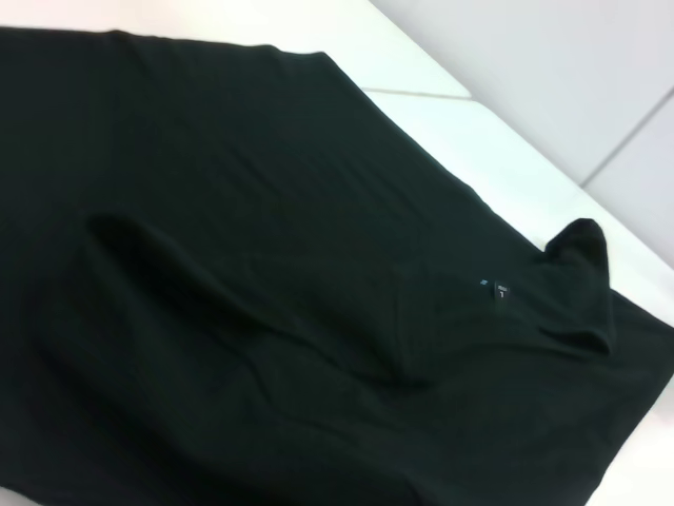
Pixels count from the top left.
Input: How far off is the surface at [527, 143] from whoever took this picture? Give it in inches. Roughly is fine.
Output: about 35 in
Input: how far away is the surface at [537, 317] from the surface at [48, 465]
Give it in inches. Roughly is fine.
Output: about 15 in
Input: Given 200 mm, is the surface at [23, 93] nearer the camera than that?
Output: no
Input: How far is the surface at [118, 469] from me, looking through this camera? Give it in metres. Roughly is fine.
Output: about 0.22 m
